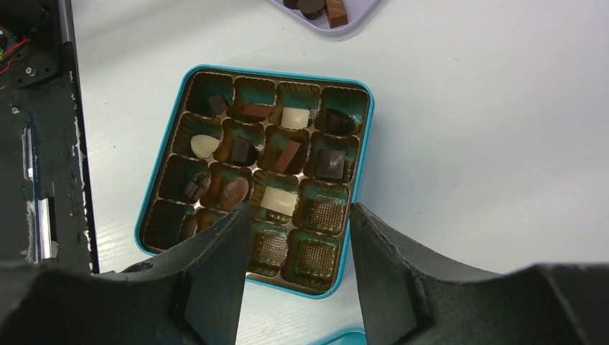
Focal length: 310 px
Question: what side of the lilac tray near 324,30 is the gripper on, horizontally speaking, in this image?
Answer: Left.

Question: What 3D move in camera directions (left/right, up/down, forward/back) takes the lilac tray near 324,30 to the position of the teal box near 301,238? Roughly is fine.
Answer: Left by 25mm, down by 218mm and back by 54mm.

